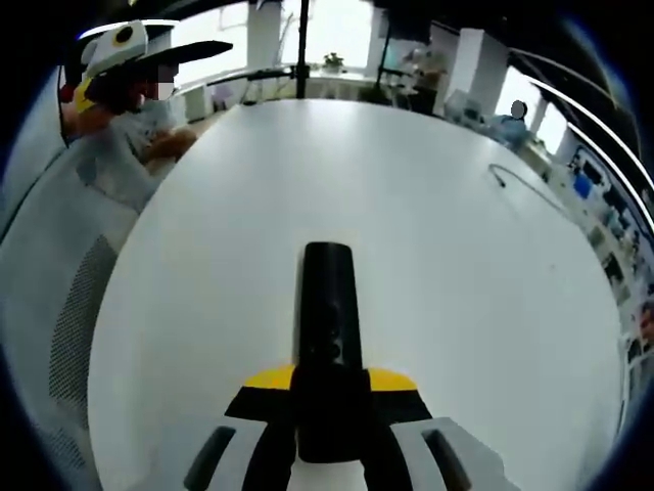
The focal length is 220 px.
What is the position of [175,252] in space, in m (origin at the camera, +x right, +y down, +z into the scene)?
(-0.144, -0.011, 0.166)

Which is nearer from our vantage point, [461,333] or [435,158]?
[461,333]

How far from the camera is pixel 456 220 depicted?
8.76 inches

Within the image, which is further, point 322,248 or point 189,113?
point 189,113

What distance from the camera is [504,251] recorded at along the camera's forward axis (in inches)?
7.97

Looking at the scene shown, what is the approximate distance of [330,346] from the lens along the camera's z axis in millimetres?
108

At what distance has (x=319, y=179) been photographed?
0.793 ft

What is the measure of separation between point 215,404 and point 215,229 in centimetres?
15.1

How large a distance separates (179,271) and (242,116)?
1.518 ft

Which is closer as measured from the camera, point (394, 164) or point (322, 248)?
point (322, 248)

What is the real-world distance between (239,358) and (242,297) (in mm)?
45

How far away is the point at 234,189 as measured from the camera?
8.74 inches

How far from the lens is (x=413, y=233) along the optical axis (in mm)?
200

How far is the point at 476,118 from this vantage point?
69.92 inches

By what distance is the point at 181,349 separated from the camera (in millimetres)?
119

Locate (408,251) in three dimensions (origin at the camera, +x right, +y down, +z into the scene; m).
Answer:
(0.072, -0.012, 0.186)

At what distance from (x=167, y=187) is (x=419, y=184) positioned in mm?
349

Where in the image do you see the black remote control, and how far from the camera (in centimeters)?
[328,339], 11.0 centimeters
